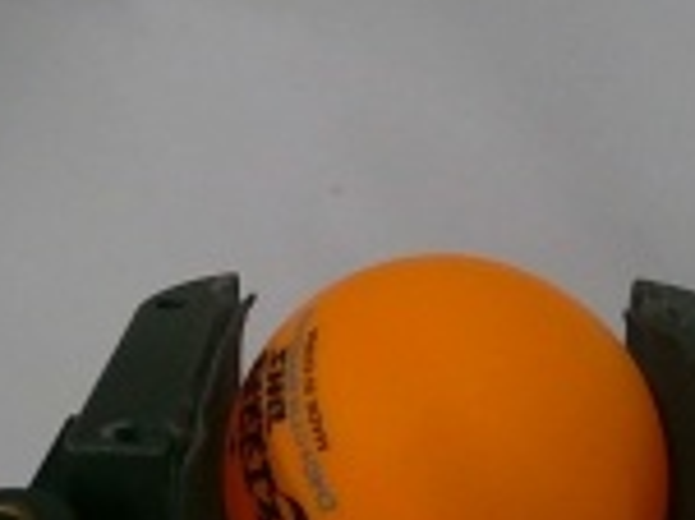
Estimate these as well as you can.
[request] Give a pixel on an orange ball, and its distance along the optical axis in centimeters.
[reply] column 444, row 476, 7 centimeters
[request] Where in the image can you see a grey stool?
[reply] not in this picture
